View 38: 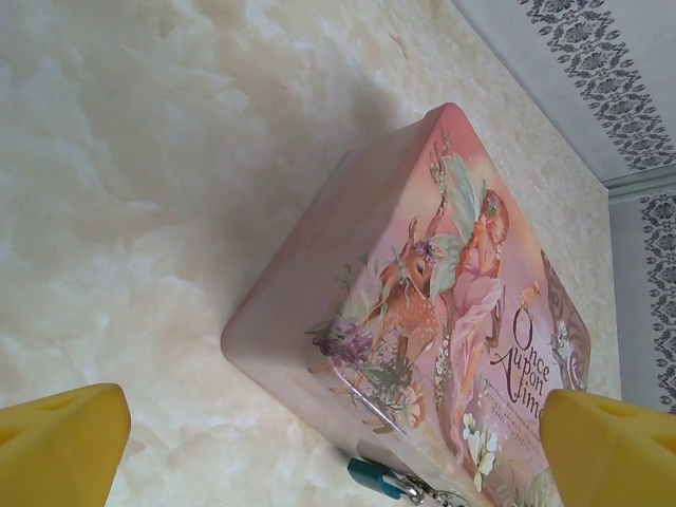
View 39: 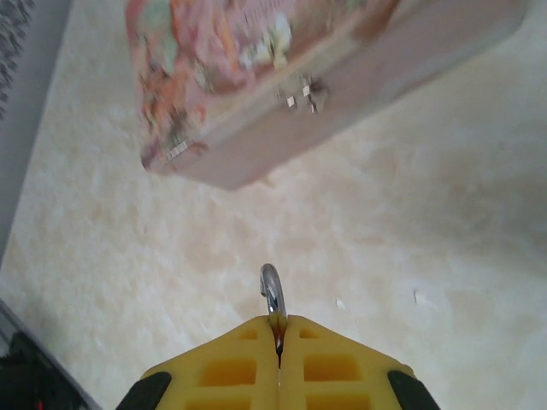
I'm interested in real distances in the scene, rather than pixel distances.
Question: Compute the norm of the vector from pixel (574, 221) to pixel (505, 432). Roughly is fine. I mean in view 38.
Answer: roughly 485 mm

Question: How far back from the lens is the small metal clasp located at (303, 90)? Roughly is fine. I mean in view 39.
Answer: roughly 183 mm

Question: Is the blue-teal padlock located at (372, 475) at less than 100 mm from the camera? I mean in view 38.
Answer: no

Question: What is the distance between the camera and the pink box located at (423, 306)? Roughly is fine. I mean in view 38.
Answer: roughly 192 mm

